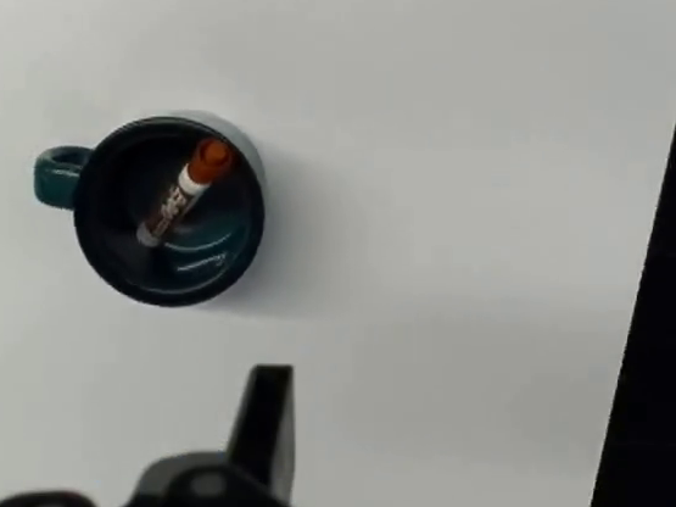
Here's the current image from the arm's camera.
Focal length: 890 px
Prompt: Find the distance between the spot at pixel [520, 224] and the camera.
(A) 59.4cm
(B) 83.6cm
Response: A

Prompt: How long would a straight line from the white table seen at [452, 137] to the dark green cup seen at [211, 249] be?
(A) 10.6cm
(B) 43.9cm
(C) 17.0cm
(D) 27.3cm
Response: C

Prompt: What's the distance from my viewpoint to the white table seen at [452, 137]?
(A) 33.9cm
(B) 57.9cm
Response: B

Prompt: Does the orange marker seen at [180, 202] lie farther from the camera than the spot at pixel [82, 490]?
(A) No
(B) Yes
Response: A

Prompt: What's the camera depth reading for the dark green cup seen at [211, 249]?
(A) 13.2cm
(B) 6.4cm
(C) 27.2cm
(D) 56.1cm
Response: D

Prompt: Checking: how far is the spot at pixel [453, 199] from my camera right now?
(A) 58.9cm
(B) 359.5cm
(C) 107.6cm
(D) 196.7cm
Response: A

